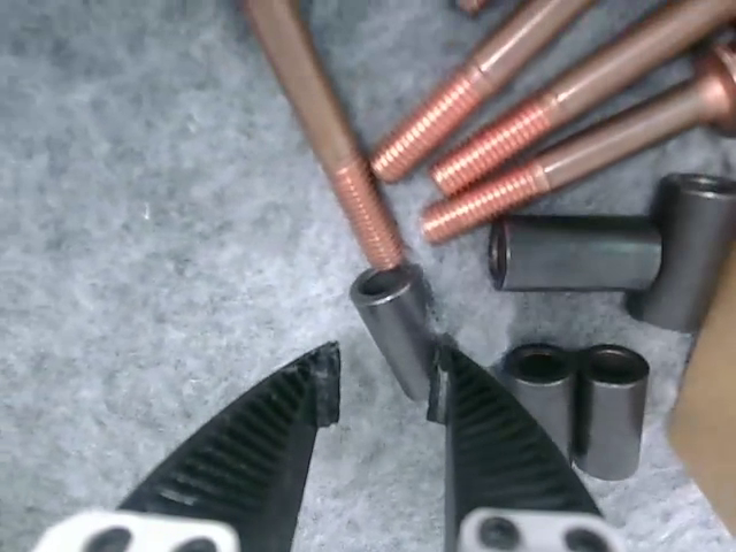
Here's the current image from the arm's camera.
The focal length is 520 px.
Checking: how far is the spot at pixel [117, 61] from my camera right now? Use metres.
0.105
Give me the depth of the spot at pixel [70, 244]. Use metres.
0.120
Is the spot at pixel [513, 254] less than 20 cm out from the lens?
Yes
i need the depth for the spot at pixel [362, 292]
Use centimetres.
12.2
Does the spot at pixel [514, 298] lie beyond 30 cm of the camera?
No
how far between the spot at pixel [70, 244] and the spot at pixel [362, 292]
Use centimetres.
6.8
